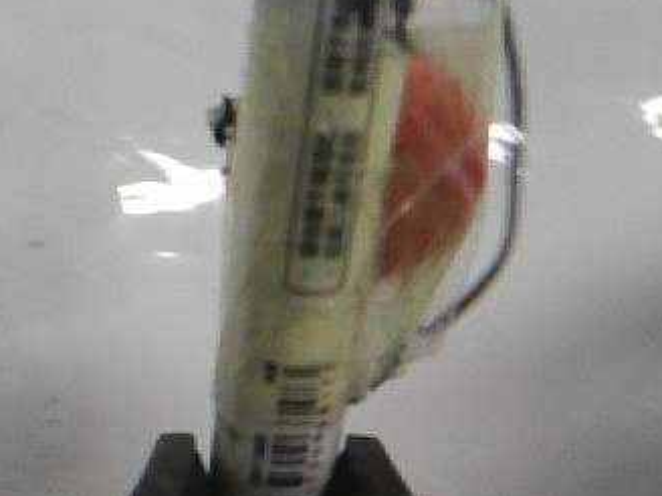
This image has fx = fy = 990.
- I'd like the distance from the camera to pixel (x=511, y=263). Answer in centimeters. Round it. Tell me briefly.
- The range from the camera to pixel (x=511, y=263) is 22 cm.
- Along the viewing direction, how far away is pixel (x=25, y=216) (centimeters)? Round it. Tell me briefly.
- The depth of pixel (x=25, y=216) is 17 cm.
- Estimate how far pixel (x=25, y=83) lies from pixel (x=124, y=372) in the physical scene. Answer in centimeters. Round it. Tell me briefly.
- The Euclidean distance from pixel (x=124, y=372) to pixel (x=25, y=83) measures 6 cm.
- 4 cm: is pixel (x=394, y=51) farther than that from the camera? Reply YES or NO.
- YES
